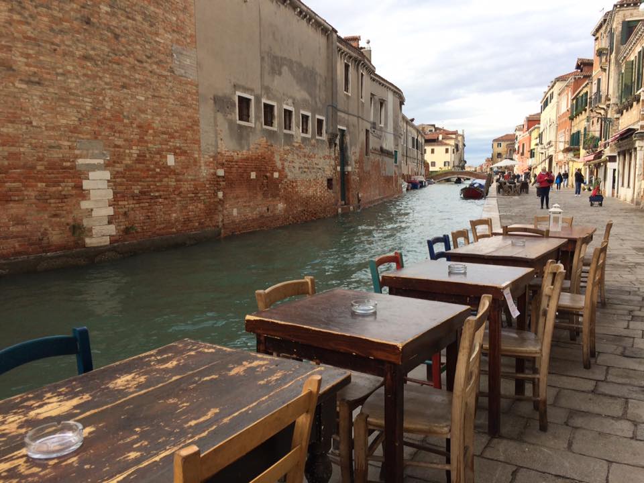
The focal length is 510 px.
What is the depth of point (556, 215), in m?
5.797
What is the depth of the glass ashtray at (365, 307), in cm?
246.3
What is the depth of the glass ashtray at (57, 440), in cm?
132.6
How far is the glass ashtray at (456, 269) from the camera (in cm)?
339.5
